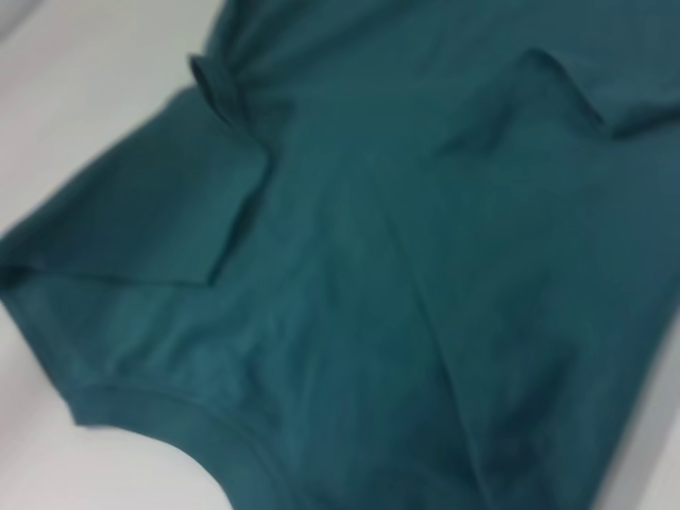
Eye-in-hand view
From the viewpoint of this photo, the spot at (224, 21) is 53.9 centimeters away.
Checking the spot at (141, 111) against the spot at (407, 285), the one with less depth is the spot at (407, 285).
The spot at (568, 459) lies at roughly 25.8 centimeters from the camera.
Seen from the camera, the spot at (438, 305) lies at a depth of 31.8 centimeters.
The z-distance from the camera to the spot at (80, 459) is 35.1 centimeters.
